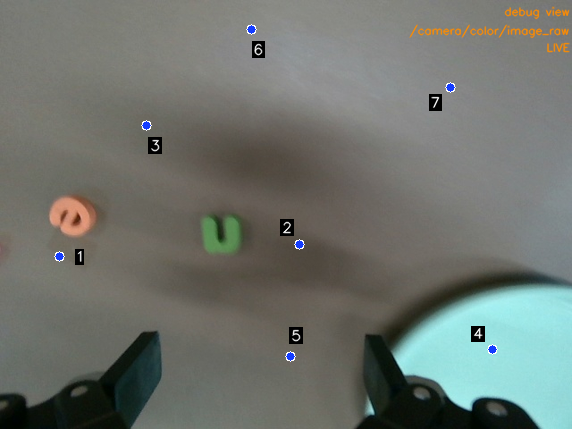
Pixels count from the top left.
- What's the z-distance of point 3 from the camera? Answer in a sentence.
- The camera's distance to point 3 comes out to 21.0 cm.
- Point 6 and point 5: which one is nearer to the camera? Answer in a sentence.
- Comparing point 6 with point 5, the nearer to the camera is point 6.
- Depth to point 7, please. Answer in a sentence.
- In this image, the depth of point 7 is roughly 19.8 cm.
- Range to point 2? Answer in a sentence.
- In camera coordinates, point 2 has a depth of 22.9 cm.
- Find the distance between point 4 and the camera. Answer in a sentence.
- Looking through the camera, point 4 is about 24.0 cm away.
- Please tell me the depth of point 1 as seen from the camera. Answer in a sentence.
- Point 1 lies at roughly 23.8 cm from the camera.
